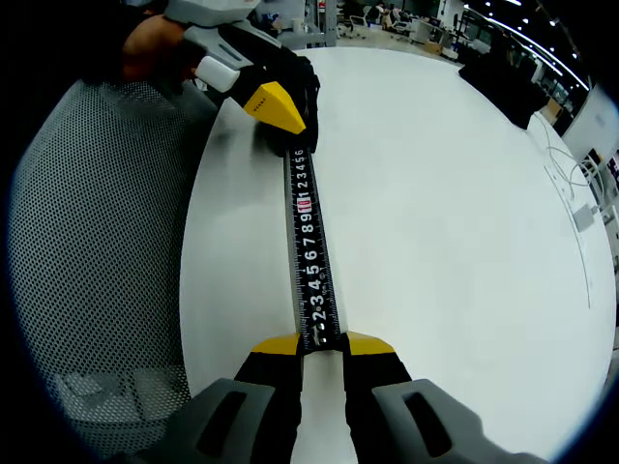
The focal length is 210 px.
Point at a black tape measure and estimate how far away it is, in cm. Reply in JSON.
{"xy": [319, 323], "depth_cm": 11.8}
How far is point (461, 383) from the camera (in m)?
0.102
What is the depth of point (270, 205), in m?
0.167
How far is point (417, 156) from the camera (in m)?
0.186
